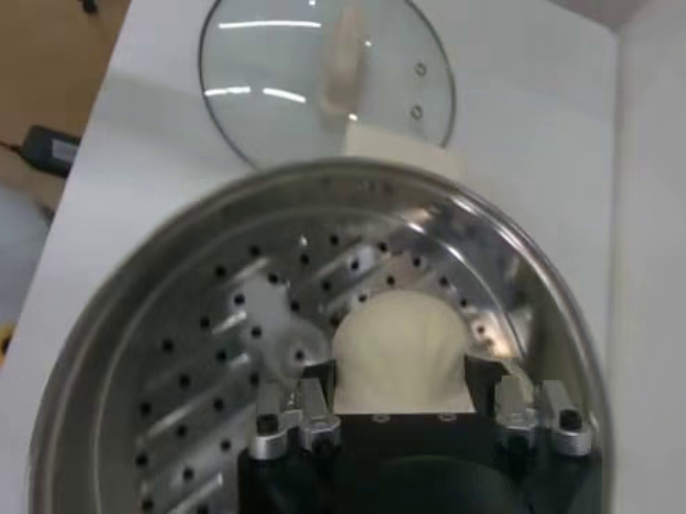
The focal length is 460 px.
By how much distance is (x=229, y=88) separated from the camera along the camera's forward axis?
1.604 ft

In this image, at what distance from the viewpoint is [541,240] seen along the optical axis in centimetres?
52.3

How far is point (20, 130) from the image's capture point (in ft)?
3.666

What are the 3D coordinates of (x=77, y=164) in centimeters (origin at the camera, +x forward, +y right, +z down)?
(44.4, -24.2, -8.5)

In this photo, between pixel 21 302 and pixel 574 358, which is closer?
pixel 574 358

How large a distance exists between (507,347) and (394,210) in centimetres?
12.5

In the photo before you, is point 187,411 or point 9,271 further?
point 9,271

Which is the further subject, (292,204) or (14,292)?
(14,292)

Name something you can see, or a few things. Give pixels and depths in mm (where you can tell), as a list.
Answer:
- perforated tray (199, 404): 282 mm
- baozi (400, 349)

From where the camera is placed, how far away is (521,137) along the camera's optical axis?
0.550 metres

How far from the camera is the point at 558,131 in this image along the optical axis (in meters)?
0.563

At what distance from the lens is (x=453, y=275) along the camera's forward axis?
13.07 inches

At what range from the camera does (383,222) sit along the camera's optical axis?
1.074ft

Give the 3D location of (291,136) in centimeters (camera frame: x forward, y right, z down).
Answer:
(48.6, -5.2, -12.5)

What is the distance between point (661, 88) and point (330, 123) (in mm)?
424

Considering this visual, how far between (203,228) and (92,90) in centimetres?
112.1

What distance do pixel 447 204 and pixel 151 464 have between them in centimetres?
22.9

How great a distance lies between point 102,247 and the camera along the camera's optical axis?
17.01 inches
